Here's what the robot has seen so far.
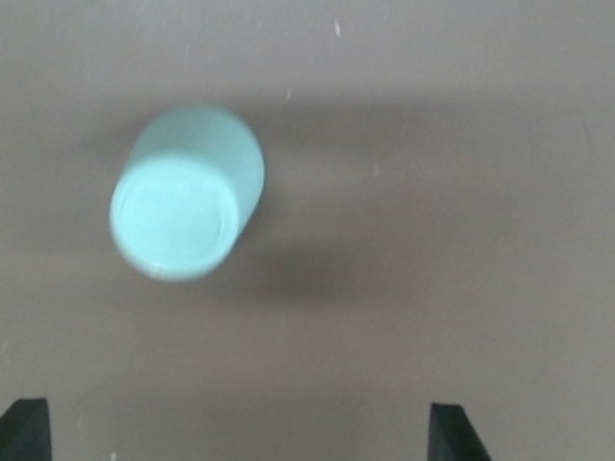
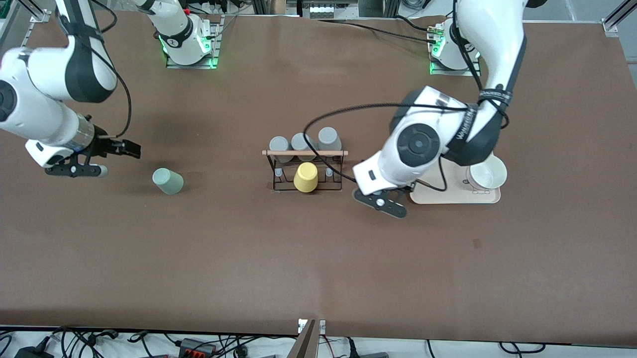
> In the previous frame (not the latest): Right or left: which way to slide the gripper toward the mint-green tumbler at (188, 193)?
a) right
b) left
b
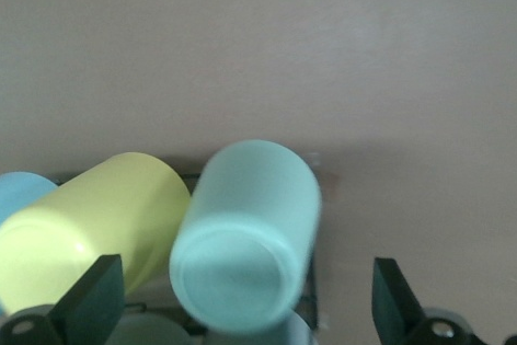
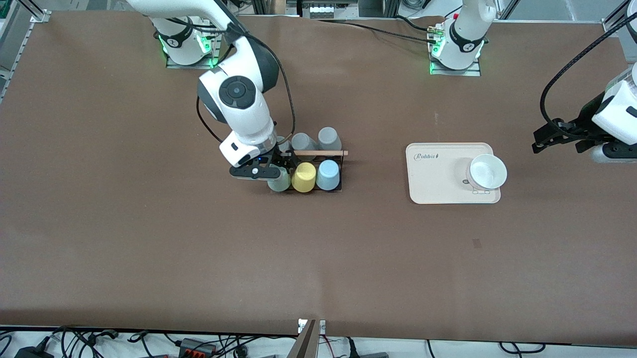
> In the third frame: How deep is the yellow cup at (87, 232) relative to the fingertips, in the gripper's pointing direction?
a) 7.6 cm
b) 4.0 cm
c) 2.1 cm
c
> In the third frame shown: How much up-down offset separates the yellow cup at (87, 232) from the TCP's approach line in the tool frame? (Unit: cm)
0.5 cm up
